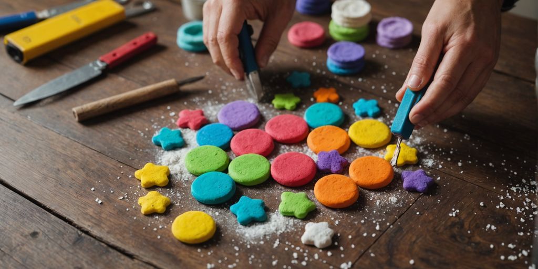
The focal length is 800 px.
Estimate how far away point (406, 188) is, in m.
0.78
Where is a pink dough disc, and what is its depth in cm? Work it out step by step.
Pixel: (252, 142)
Edge pixels: (230, 142), (273, 143)
Span in pixels = √((273 − 230)² + (143 − 142)²) = 43 px
True span ≈ 4.5 cm
Distance = focal length × true span / span in pixels = 800 × 4.5 / 43 = 83.7 cm
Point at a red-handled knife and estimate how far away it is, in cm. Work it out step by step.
Pixel: (90, 69)
Edge pixels: (14, 105), (156, 37)
Span in pixels = √((156 − 14)² + (105 − 37)²) = 157 px
True span ≈ 18.5 cm
Distance = focal length × true span / span in pixels = 800 × 18.5 / 157 = 94.3 cm
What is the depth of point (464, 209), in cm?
75.7
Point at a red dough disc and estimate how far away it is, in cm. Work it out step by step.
Pixel: (293, 169)
Edge pixels: (270, 169), (316, 169)
Span in pixels = 316 − 270 = 46 px
True span ≈ 4.5 cm
Distance = focal length × true span / span in pixels = 800 × 4.5 / 46 = 78.3 cm
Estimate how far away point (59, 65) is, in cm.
96.8
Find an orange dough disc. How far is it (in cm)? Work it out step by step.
Pixel: (371, 172)
Edge pixels: (349, 169), (394, 175)
Span in pixels = √((394 − 349)² + (175 − 169)²) = 45 px
True span ≈ 4.4 cm
Distance = focal length × true span / span in pixels = 800 × 4.4 / 45 = 78.2 cm
